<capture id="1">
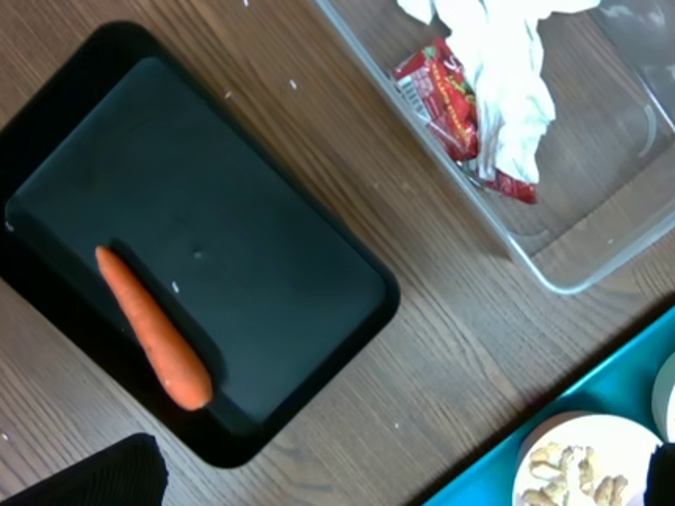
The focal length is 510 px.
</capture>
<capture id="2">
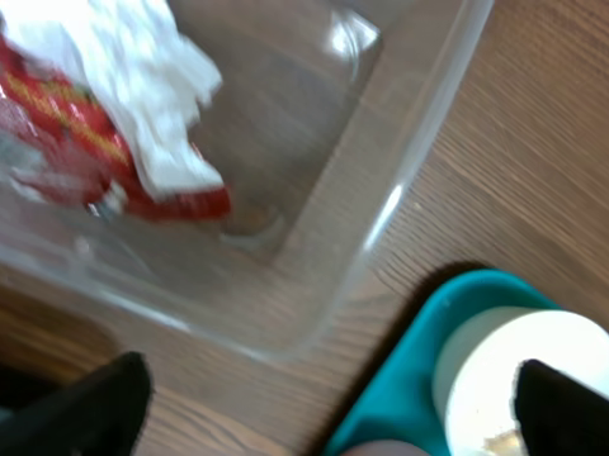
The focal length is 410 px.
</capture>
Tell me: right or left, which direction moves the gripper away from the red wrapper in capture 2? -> Right.
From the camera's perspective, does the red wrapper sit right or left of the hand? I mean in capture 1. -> Right.
